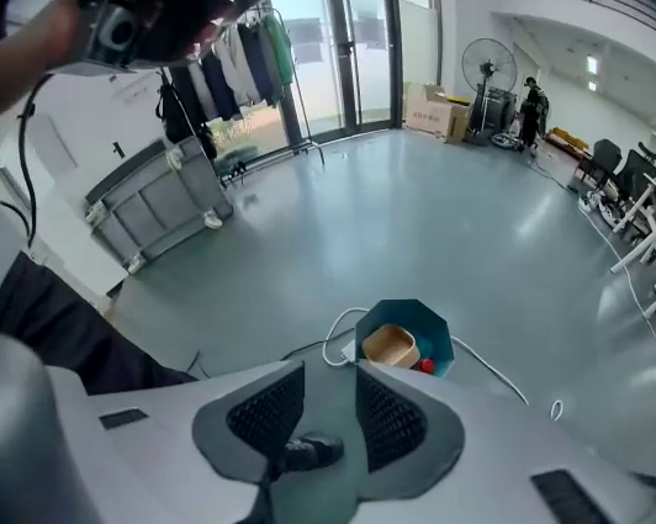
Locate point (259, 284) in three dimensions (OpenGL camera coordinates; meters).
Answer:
(-0.337, -0.108, -0.882)

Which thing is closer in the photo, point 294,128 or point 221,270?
point 221,270

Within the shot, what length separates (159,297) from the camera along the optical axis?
94.6 cm

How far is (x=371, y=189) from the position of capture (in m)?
1.285

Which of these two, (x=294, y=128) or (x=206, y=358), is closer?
(x=206, y=358)

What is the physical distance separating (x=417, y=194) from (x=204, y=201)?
1.546 m

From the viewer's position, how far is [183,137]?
42.63 inches

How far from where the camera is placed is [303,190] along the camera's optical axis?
1.415 m

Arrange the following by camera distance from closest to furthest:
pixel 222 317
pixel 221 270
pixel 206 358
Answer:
pixel 206 358 < pixel 222 317 < pixel 221 270

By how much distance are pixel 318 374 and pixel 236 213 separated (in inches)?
51.64

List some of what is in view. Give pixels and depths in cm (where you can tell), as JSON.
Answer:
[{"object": "bin", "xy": [430, 319], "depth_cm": 42.2}, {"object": "container", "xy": [390, 347]}]

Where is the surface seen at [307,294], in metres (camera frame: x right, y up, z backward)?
(-0.090, -0.141, -0.805)

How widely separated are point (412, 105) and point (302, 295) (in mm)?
2787

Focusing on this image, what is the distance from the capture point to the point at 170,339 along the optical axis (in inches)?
29.22

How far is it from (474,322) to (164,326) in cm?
149.6

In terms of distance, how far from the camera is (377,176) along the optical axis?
1398 millimetres

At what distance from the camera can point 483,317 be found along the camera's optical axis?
1.949 ft

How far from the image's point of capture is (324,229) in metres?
1.061
